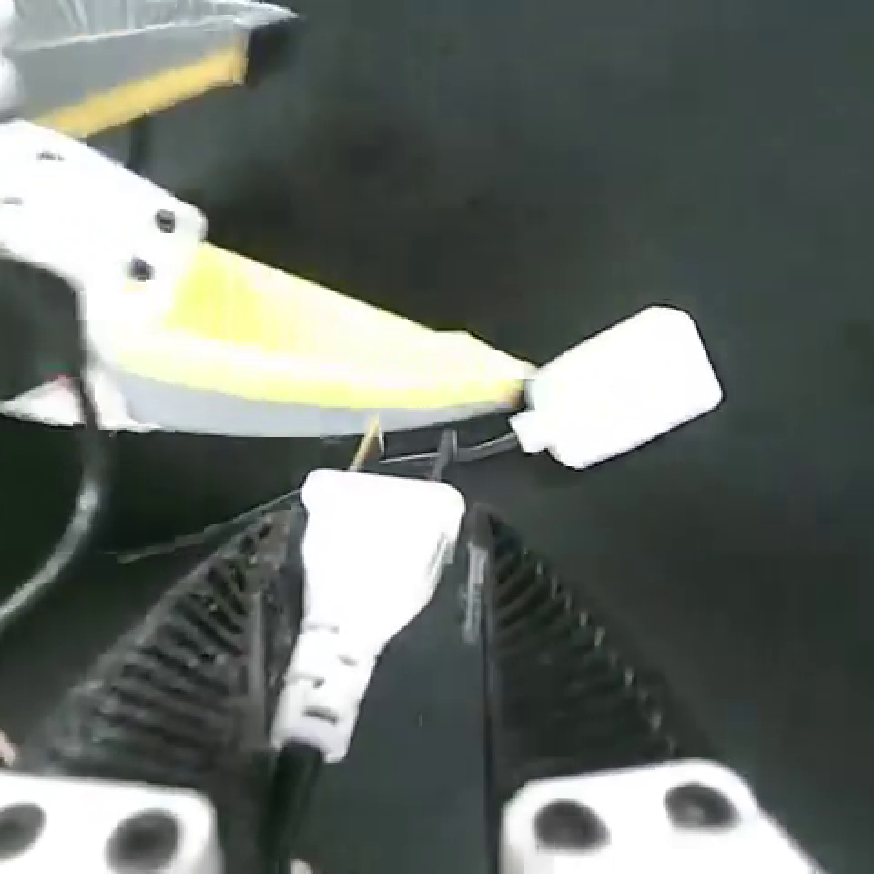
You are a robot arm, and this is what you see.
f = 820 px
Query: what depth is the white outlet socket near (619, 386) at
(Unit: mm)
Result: Around 233 millimetres.
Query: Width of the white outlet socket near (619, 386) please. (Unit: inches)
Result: Around 1.3 inches.
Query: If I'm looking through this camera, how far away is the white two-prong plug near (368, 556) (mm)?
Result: Around 127 millimetres.
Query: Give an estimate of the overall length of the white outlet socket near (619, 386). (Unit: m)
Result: Around 0.058 metres.
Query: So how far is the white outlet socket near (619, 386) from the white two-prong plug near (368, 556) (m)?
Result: Around 0.127 metres.
